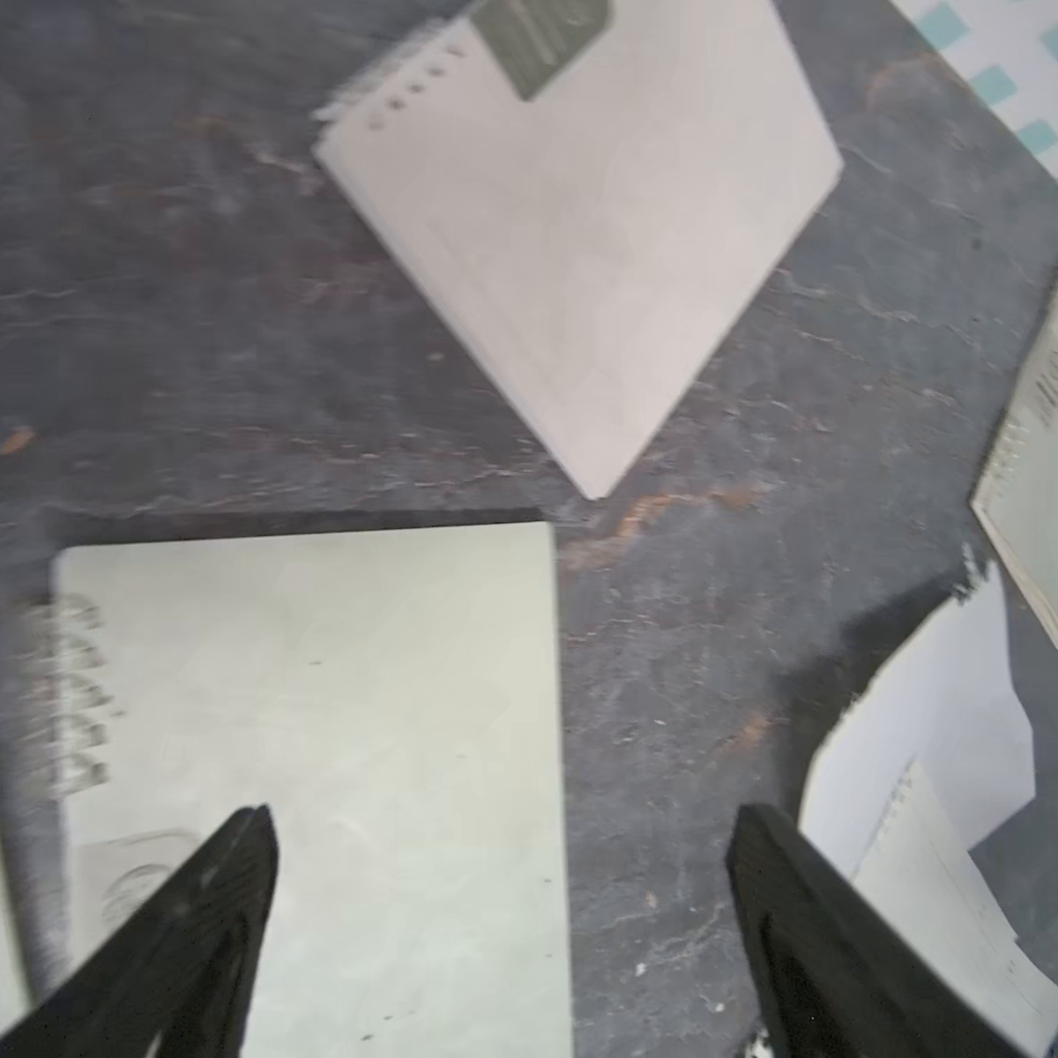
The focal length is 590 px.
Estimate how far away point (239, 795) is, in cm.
17.6
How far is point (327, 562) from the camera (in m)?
0.188
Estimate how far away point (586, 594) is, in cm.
23.1
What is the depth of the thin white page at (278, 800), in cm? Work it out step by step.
Actual span ≈ 15.6 cm
Edge pixels: (64, 808), (561, 790)
Apparent span = √((561 − 64)² + (808 − 790)²) = 497 px
Depth = focal length × actual span ÷ apparent span = 590 × 15.6 ÷ 497 = 18.5 cm
